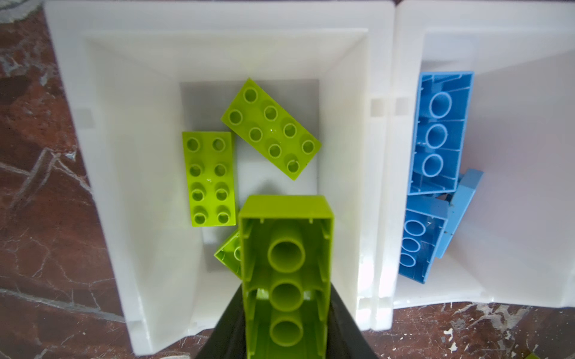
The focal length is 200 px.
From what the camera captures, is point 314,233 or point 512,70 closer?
point 314,233

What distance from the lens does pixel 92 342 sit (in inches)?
7.35

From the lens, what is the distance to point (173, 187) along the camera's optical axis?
0.13 m

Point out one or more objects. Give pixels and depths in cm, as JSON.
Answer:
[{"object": "lime green lego", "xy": [284, 208], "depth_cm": 7.3}]

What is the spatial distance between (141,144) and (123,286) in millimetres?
62

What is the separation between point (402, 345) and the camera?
0.22 meters

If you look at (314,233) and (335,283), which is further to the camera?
(335,283)

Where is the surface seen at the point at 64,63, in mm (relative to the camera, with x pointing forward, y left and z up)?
(70, 77, 38)

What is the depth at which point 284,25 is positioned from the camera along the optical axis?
0.237 ft

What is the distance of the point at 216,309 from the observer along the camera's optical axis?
14.1 centimetres

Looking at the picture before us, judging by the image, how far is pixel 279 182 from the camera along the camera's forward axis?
16.4 centimetres

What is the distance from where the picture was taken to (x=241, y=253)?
7.1 centimetres

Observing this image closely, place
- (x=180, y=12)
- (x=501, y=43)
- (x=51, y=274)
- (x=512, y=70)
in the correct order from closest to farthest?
(x=180, y=12) < (x=501, y=43) < (x=512, y=70) < (x=51, y=274)

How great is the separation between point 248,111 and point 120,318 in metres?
0.21

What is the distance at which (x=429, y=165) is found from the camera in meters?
0.12

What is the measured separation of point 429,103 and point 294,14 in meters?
0.09

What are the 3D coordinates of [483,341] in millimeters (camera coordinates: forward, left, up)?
(229, -225, -173)

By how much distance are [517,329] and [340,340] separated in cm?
32.0
